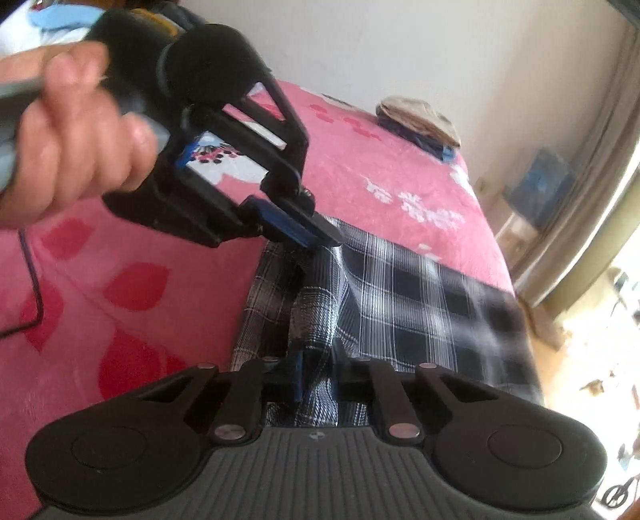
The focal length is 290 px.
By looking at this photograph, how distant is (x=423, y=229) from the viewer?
341 mm

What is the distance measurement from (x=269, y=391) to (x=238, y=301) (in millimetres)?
119

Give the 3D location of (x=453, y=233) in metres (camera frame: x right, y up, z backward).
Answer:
(0.178, 0.052, -0.365)

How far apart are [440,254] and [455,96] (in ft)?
4.465

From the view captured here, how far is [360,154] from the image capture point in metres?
0.464

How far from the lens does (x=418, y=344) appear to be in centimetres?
20.2

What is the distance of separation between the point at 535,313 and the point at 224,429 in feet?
5.577

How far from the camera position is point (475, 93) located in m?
1.154

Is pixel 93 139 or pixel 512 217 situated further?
pixel 512 217

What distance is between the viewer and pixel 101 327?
0.146 m

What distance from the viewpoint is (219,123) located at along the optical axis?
0.125m

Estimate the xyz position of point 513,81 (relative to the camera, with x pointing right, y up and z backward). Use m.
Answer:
(0.988, 0.968, -1.030)

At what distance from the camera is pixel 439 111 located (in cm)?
128.1

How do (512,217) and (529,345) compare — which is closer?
(529,345)

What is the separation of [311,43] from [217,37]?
5.169 feet

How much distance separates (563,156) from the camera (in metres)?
1.132

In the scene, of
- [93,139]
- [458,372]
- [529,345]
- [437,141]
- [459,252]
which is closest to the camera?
[93,139]

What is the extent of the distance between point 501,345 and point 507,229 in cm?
135.1

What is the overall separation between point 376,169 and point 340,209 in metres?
0.166

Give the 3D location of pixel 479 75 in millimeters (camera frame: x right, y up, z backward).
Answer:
(805, 982, -1090)

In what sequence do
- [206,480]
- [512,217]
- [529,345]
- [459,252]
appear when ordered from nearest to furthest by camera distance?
[206,480] → [529,345] → [459,252] → [512,217]

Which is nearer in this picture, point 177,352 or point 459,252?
point 177,352

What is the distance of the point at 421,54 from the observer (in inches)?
44.14
